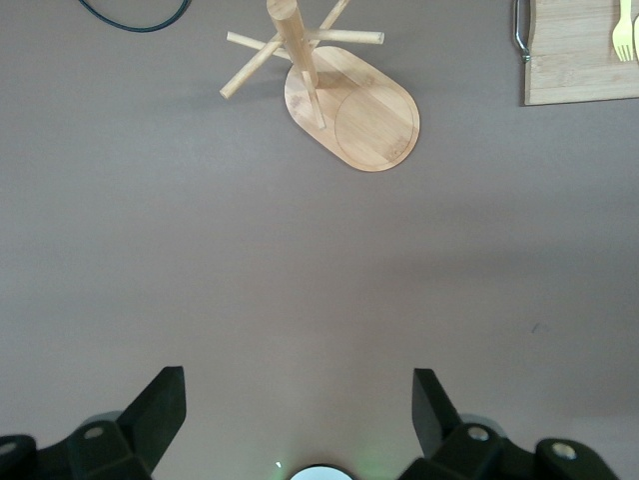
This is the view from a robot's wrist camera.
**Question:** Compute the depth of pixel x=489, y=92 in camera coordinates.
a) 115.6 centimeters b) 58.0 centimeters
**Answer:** b) 58.0 centimeters

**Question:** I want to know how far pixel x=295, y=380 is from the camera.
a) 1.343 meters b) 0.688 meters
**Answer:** b) 0.688 meters

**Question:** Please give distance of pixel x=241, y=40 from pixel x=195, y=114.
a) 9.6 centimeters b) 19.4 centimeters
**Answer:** b) 19.4 centimeters

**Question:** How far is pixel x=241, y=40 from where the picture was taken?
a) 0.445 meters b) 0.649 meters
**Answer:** a) 0.445 meters

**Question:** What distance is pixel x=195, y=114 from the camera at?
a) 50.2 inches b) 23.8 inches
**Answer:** b) 23.8 inches

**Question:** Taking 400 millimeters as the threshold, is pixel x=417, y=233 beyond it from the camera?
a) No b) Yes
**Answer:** b) Yes

